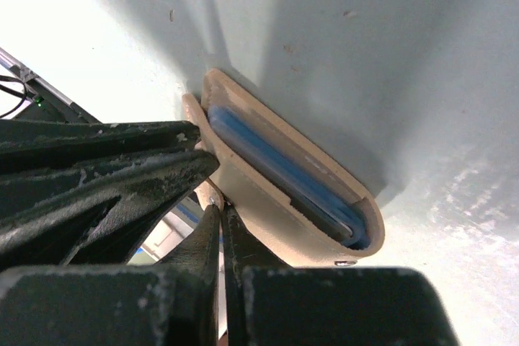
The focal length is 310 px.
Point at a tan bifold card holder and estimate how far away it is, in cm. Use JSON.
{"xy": [277, 223], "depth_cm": 10.8}
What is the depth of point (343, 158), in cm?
8.2
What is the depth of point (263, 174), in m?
0.102
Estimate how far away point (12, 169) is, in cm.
8.4
